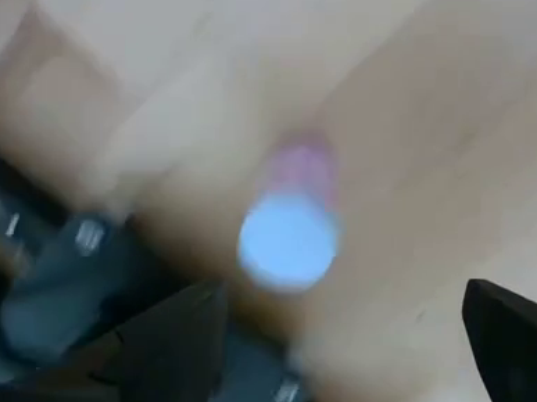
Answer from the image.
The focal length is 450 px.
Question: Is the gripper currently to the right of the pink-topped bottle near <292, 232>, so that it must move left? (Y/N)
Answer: Y

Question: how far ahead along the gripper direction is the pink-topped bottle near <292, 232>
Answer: Approximately 1.8 centimeters.

